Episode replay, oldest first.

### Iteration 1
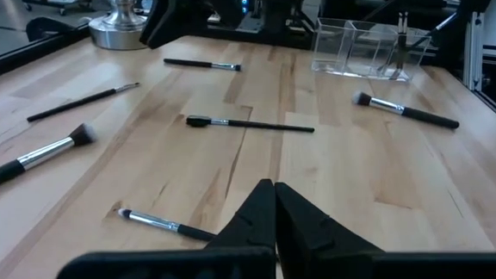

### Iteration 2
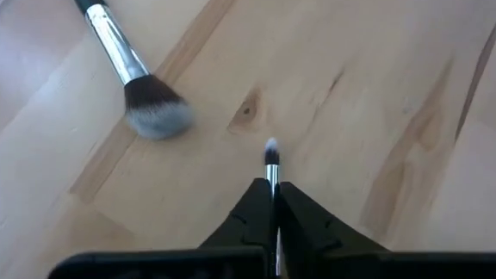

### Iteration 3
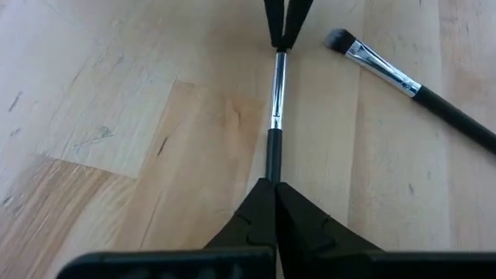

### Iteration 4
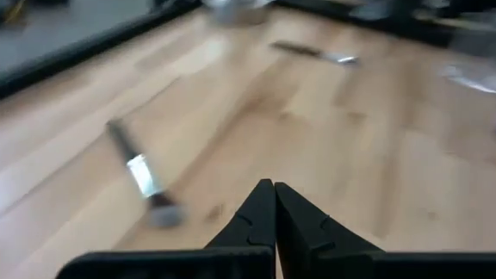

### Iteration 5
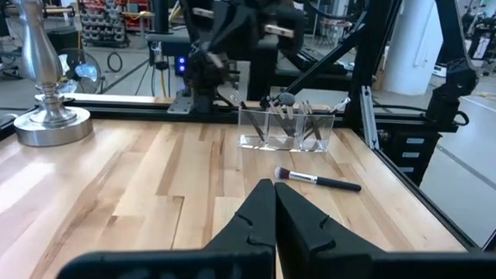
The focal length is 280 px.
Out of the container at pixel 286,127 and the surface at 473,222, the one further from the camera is the surface at 473,222.
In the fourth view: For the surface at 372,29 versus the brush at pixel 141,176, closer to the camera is the brush at pixel 141,176.
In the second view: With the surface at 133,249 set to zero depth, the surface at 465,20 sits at 2.4 centimeters.
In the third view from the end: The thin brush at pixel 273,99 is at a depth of 12.5 centimeters.
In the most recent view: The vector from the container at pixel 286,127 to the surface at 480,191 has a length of 223.4 centimeters.
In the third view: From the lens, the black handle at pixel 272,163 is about 11.2 centimeters away.
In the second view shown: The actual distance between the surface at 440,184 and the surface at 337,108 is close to 4.6 centimeters.
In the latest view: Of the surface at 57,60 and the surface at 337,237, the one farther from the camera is the surface at 57,60.
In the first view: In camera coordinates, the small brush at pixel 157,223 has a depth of 20.8 centimeters.
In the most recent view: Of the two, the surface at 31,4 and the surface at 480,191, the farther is the surface at 480,191.
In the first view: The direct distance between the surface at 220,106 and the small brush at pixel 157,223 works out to 19.5 centimeters.
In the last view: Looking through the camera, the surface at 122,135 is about 57.1 centimeters away.
